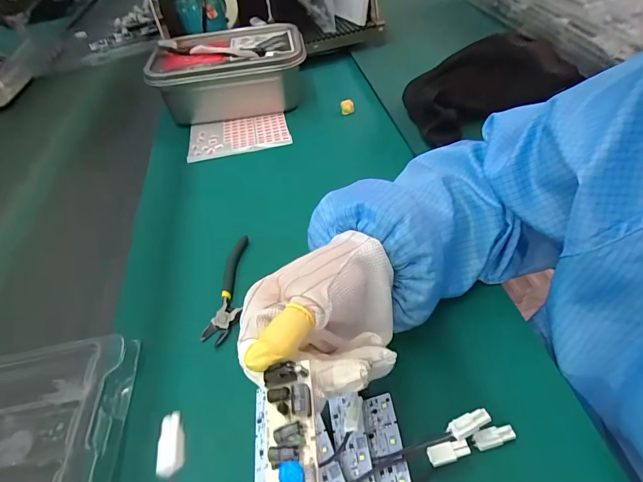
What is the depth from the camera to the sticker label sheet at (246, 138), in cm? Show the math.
Edges: (188, 146), (288, 128)
True span across the line of sight: about 15.4 cm
Apparent span = sqrt((288 - 188)^2 + (146 - 128)^2) = 102 px
Focal length: about 380 px
Depth = focal length * true span / apparent span = 380 * 15.4 / 102 = 57.4 cm
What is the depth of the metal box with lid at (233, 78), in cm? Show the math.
Edges: (144, 79), (306, 56)
True span across the line of sight: about 26.5 cm
Apparent span = sqrt((306 - 144)^2 + (79 - 56)^2) = 164 px
Depth = focal length * true span / apparent span = 380 * 26.5 / 164 = 61.4 cm
